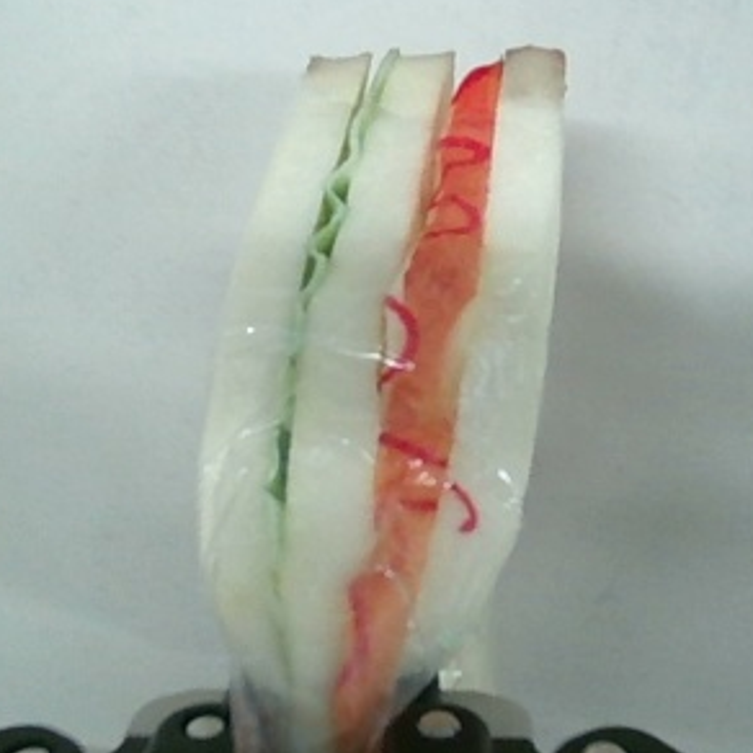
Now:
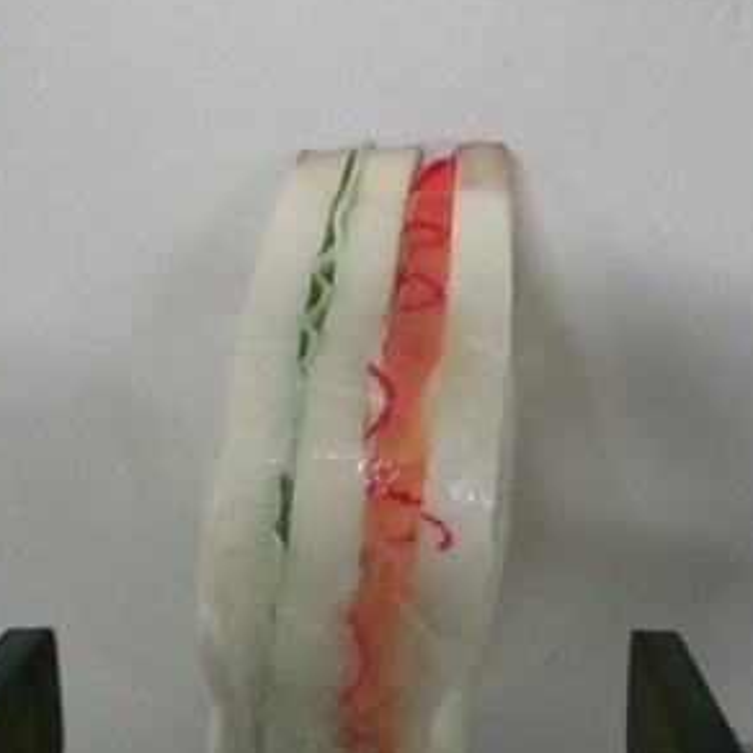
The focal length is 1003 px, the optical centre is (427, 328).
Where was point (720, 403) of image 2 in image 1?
[744, 355]
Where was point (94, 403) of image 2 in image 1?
[172, 394]
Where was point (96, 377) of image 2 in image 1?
[173, 370]
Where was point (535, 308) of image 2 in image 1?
[571, 280]
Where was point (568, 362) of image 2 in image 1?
[604, 327]
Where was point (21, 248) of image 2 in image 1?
[98, 257]
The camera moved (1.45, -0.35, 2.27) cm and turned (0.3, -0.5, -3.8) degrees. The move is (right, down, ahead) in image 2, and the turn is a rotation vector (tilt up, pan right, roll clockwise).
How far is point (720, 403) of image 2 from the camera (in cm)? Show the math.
Same point in image 1: (744, 355)
Lens distortion: small
Corrected for the turn = (744, 355) rotated by (-0.3, 0.5, 3.8) degrees = (751, 382)
Shift in x = 751 − 720 = 31 px
Pixels from centre = 751 − 427 = 324 px
Depth = (focal length × move right − pixels from centre × move ahead) / shift = (1003 × 1.45 − 324 × 2.27) / 31 = (1454.35 − 735.48) / 31 = 718.87 / 31 = 23.2 cm
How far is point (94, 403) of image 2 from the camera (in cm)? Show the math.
Same point in image 1: (172, 394)
Lens distortion: small
Corrected for the turn = (172, 394) rotated by (-0.3, 0.5, 3.8) degrees = (177, 382)
Shift in x = 177 − 94 = 83 px
Pixels from centre = 177 − 427 = -250 px
Depth = (focal length × move right − pixels from centre × move ahead) / shift = (1003 × 1.45 − (-250) × 2.27) / 83 = (1454.35 − (-567.5)) / 83 = 2021.85 / 83 = 24.4 cm
